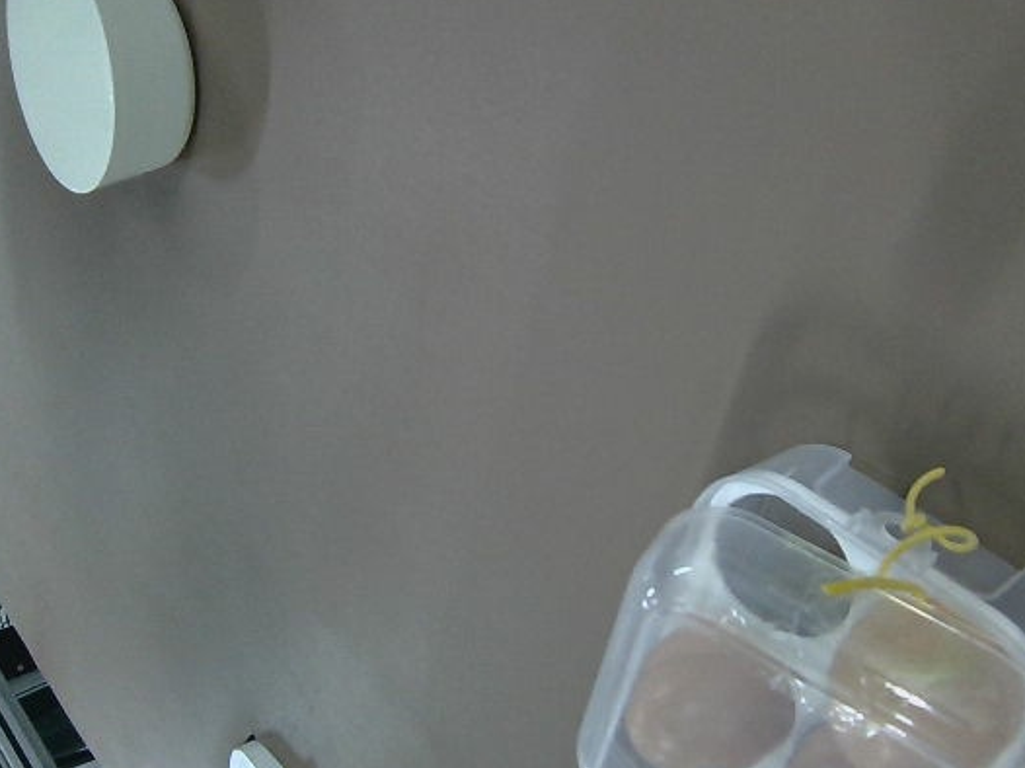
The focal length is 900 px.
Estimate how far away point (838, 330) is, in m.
0.25
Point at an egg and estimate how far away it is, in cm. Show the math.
Position in the image: (708, 710)
Edges: (644, 670), (769, 753)
Apparent size = sqrt((769 - 644)^2 + (753 - 670)^2) = 150 px
Physical size: about 4.2 cm
Depth = focal length * physical size / apparent size = 900 * 4.2 / 150 = 25.2 cm
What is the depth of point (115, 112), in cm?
40.9
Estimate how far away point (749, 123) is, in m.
0.25
